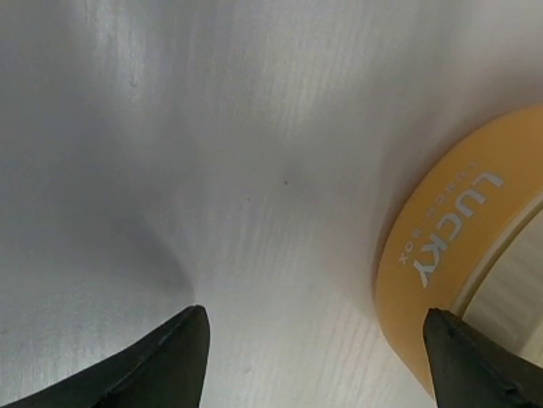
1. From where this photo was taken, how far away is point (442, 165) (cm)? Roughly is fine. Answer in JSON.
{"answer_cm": 17}
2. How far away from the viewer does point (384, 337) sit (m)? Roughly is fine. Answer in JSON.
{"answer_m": 0.21}
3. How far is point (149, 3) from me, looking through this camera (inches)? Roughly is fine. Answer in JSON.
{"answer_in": 5}
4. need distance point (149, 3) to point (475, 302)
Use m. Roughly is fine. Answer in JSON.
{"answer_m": 0.11}
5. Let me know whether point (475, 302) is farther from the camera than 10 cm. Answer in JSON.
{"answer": true}
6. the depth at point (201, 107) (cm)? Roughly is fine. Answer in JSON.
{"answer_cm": 13}
